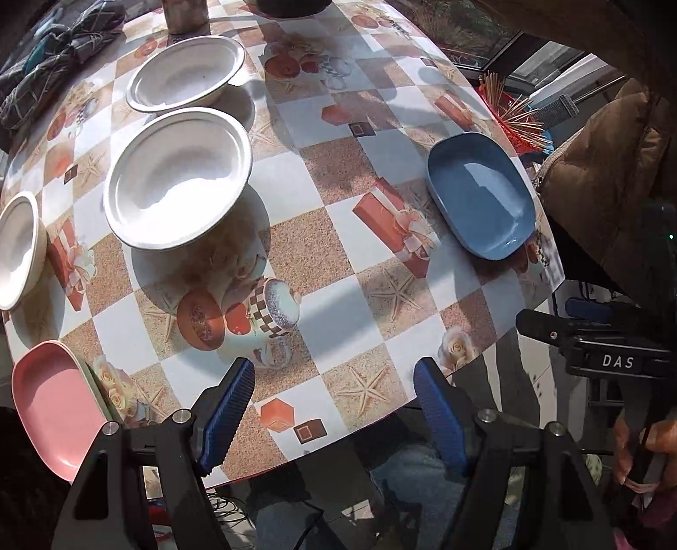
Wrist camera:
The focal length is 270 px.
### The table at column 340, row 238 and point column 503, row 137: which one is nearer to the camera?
The table at column 340, row 238 is nearer the lens.

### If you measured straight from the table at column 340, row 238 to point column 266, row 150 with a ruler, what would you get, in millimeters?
106 millimeters

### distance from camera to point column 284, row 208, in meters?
It's roughly 0.215 meters from the lens.

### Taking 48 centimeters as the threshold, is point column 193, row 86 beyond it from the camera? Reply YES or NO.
NO

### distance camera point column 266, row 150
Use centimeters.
Its depth is about 21.9 centimeters.

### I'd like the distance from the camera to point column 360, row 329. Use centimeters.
Estimated at 21.5 centimeters.

